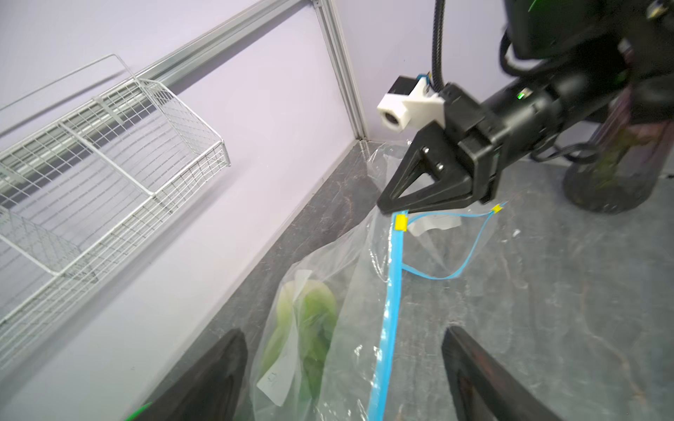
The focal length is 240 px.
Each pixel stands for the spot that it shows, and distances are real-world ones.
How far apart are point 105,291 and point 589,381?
0.73 meters

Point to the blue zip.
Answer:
[391, 298]

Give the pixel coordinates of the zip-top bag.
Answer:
(350, 262)

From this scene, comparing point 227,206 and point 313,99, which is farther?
point 313,99

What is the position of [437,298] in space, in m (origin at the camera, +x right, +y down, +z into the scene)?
(0.164, 0.143, 0.398)

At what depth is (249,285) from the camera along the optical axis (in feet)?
1.80

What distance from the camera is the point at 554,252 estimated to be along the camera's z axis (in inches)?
15.14

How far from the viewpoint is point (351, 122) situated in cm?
79.9

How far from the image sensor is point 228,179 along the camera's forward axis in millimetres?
533

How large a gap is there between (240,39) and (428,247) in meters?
0.52

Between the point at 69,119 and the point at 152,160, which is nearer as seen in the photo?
the point at 69,119

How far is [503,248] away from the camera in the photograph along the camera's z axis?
0.41 m

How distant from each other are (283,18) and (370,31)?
21.2 cm

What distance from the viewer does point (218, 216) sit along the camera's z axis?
0.54 meters

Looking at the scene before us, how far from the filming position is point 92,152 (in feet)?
1.16

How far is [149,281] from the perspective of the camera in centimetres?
46.1

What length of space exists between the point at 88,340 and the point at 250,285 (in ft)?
0.90

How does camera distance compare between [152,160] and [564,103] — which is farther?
[152,160]

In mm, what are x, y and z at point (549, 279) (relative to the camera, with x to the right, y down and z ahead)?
(321, 104, 362)
